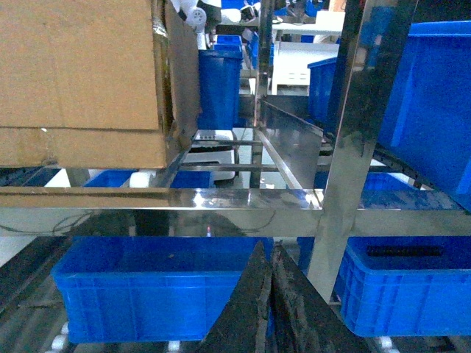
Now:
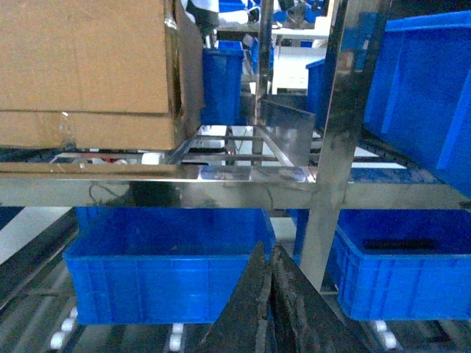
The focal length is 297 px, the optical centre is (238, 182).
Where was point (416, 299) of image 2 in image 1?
[423, 315]
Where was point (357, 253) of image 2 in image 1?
[362, 268]
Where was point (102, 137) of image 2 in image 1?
[87, 155]
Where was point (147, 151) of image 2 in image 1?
[136, 169]
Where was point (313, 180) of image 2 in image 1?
[319, 207]
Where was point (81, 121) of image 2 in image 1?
[62, 138]
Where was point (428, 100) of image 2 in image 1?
[446, 115]
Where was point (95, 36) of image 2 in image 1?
[75, 45]
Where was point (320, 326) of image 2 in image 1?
on the gripper
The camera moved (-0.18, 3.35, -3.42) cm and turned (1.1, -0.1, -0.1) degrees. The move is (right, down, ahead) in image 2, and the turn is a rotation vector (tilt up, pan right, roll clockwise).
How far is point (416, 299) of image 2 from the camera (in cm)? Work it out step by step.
In image 1: (423, 315)
Lens distortion: small
Corrected for the turn = (423, 315) rotated by (-1.1, 0.1, 0.1) degrees = (425, 322)
Disparity in y = 322 − 299 = 23 px
Pixels from centre = 322 − 182 = 140 px
Depth = (focal length × move down − pixels from centre × move ahead) / disparity = (297 × 3.35 − 140 × (-3.42)) / 23 = (994.95 − (-478.8)) / 23 = 1473.75 / 23 = 64.1 cm
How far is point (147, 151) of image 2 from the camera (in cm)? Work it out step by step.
In image 1: (136, 169)
Lens distortion: small
Corrected for the turn = (136, 169) rotated by (-1.1, 0.1, 0.1) degrees = (137, 175)
Disparity in y = 175 − 151 = 24 px
Pixels from centre = 175 − 182 = -7 px
Depth = (focal length × move down − pixels from centre × move ahead) / disparity = (297 × 3.35 − (-7) × (-3.42)) / 24 = (994.95 − 23.94) / 24 = 971.01 / 24 = 40.5 cm
